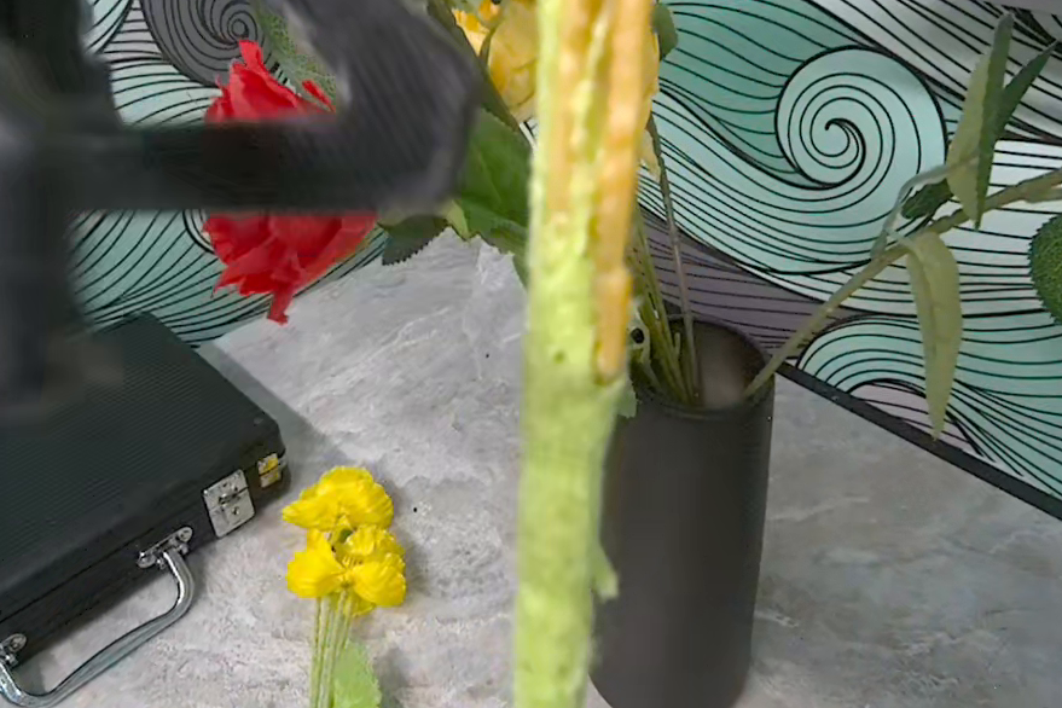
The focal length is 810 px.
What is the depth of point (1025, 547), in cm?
56.5
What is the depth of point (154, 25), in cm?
66.0
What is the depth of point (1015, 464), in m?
0.629
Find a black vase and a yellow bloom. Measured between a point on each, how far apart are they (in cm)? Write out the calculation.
Black vase: pixel (683, 522), depth ≈ 38.1 cm
Yellow bloom: pixel (344, 502), depth ≈ 56.7 cm
Gap across the image ≈ 20.2 cm
Depth gap = 56.7 − 38.1 = 18.6 cm
Distance = √(gap across the image² + depth gap²) = √(20.2² + 18.6²) = 27.5 cm
